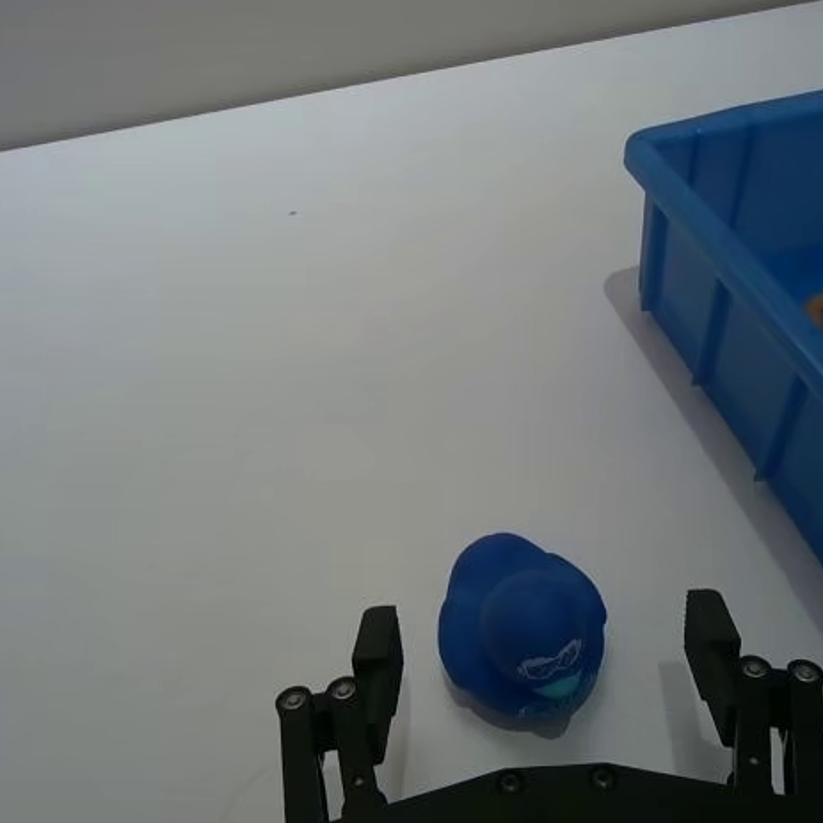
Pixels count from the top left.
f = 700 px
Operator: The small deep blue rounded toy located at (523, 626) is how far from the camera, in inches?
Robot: About 6.4 in from the camera.
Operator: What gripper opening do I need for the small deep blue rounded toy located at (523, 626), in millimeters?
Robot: About 45 mm across.
